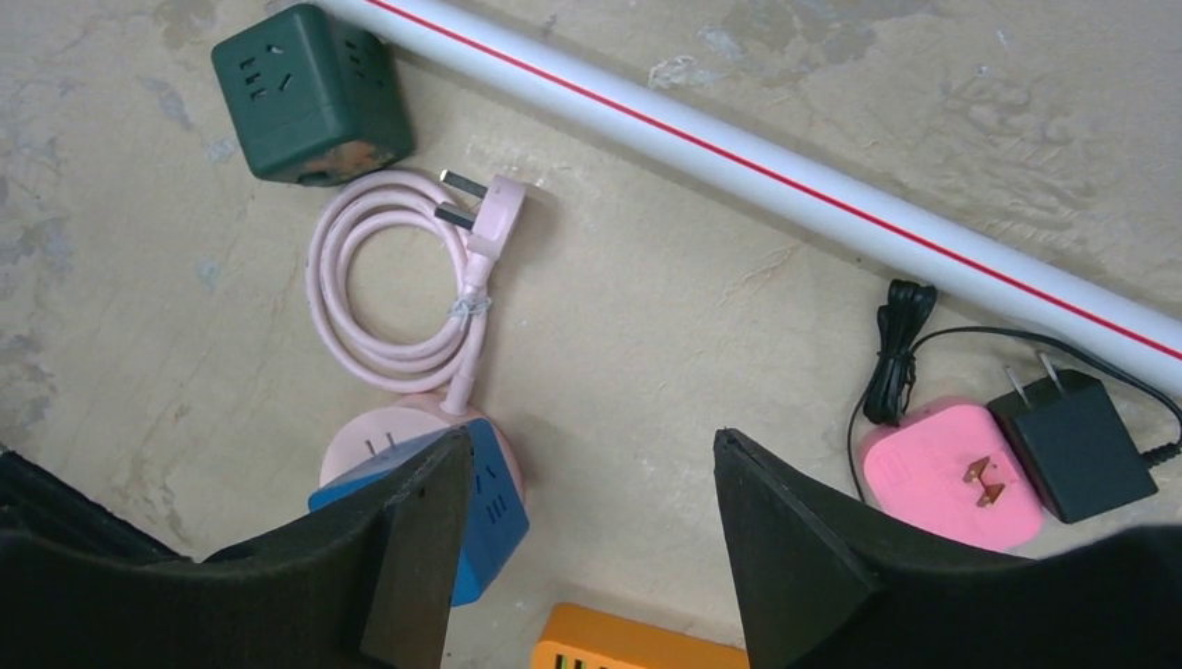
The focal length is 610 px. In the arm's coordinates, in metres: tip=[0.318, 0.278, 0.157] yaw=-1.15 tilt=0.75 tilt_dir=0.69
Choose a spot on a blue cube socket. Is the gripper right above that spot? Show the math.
Blue cube socket: at (498, 523)
Where the gripper would land: (670, 371)
Error right in the picture ~ -0.066 m
Error up in the picture ~ -0.060 m
Picture right, in the arm's axes = (cos(yaw), sin(yaw)) = (cos(-1.15), sin(-1.15)) = (0.408, -0.913)
Picture up, in the arm's axes = (-sin(yaw), cos(yaw)) = (0.913, 0.408)
Move = error right * picture right + error up * picture up = -0.066 * (0.408, -0.913) + (-0.060) * (0.913, 0.408) = (-0.082, 0.036) m
Target = tip + move = (0.318, 0.278) + (-0.082, 0.036) = (0.236, 0.314) m
Length of the move = sqrt((-0.082)**2 + 0.036**2) = 0.090 m
Lined up (within 0.02 m)? 0.090 >= 0.02, so no
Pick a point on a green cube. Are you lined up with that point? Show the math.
Green cube: at (305, 68)
Where the gripper would land: (670, 371)
Error right in the picture ~ -0.140 m
Error up in the picture ~ 0.127 m
Picture right, in the arm's axes = (cos(yaw), sin(yaw)) = (cos(-1.15), sin(-1.15)) = (0.408, -0.913)
Picture up, in the arm's axes = (-sin(yaw), cos(yaw)) = (0.913, 0.408)
Move = error right * picture right + error up * picture up = -0.140 * (0.408, -0.913) + 0.127 * (0.913, 0.408) = (0.059, 0.180) m
Target = tip + move = (0.318, 0.278) + (0.059, 0.180) = (0.377, 0.458) m
Length of the move = sqrt(0.059**2 + 0.180**2) = 0.189 m
Lined up (within 0.02 m)? 0.189 >= 0.02, so no
